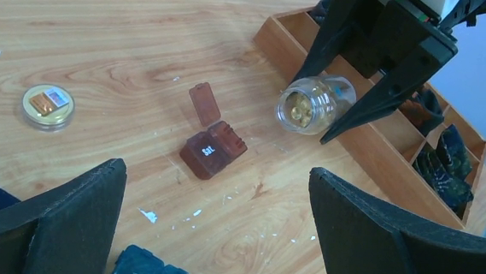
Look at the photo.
> Report the point-to-point distance between the bottle near 313,101 and the wooden divided tray near 386,145.
(1) 19 centimeters (2) 6 centimeters (3) 10 centimeters
(1)
> The bottle near 313,101 is how far from the camera?
(1) 50 centimeters (2) 27 centimeters (3) 177 centimeters (4) 94 centimeters
(2)
> Can you estimate how wide the bottle near 313,101 actually is?
(1) 2 centimeters (2) 5 centimeters (3) 1 centimeter (4) 3 centimeters
(2)
